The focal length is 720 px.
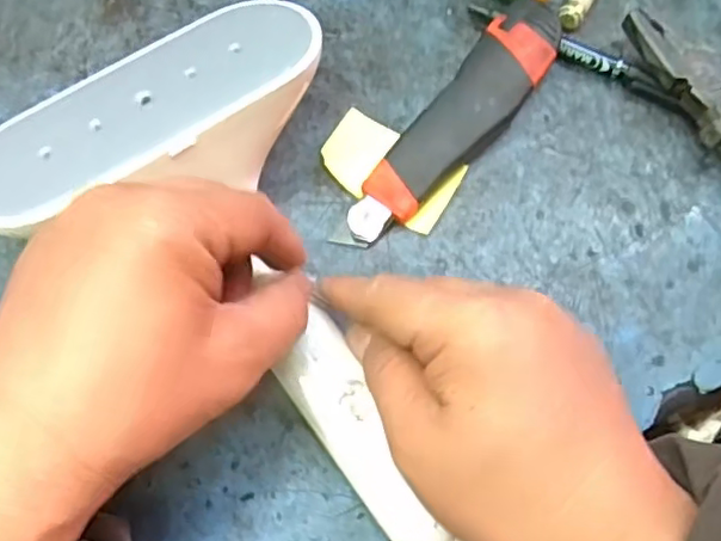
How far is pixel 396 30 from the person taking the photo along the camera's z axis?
1.319ft

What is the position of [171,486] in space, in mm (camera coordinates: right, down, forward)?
(-80, 91, 306)

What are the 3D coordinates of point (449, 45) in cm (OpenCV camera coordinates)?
(4.9, -12.5, 39.8)

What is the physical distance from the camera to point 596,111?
38.7cm

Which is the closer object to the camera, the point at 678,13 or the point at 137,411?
the point at 137,411

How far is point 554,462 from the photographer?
0.770ft

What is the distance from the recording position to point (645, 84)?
1.274ft

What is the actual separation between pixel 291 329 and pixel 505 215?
143mm

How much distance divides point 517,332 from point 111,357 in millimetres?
132

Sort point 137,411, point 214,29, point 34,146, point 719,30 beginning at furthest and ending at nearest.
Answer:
point 719,30
point 214,29
point 34,146
point 137,411

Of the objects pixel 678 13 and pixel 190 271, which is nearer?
pixel 190 271

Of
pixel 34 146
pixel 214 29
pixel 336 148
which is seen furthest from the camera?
pixel 336 148

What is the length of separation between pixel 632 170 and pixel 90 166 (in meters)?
0.265

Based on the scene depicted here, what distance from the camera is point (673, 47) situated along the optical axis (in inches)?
14.82

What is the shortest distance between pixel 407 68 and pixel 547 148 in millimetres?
87

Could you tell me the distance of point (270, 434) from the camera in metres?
0.315

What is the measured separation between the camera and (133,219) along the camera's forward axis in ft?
0.722

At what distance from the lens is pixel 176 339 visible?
224mm

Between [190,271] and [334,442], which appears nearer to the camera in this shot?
[190,271]

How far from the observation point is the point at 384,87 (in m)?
0.386

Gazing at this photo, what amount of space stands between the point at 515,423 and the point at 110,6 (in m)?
0.324

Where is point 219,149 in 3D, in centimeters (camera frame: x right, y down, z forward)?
(-5.9, -5.1, 29.9)

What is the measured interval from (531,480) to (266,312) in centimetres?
10.4
